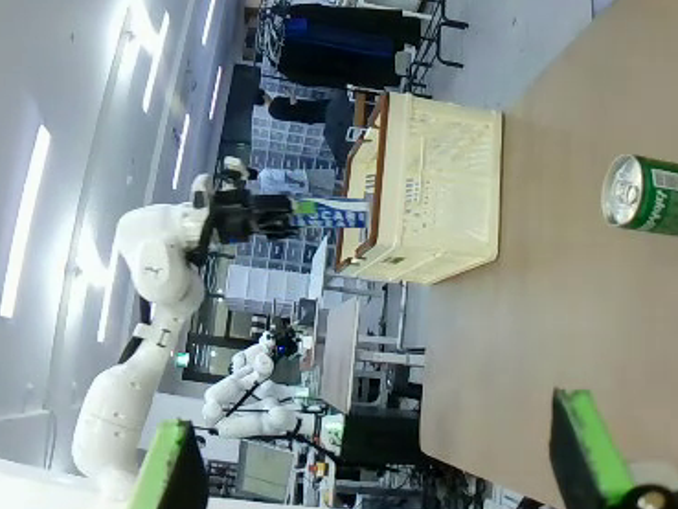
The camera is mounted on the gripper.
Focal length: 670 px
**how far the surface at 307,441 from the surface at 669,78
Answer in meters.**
2.78 m

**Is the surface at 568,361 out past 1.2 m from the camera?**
No

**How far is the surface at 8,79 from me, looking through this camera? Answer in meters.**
2.81 m

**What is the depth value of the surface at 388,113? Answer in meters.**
1.01 m

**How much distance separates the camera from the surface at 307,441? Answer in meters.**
3.11 m

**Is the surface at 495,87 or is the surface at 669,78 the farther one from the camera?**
The surface at 495,87

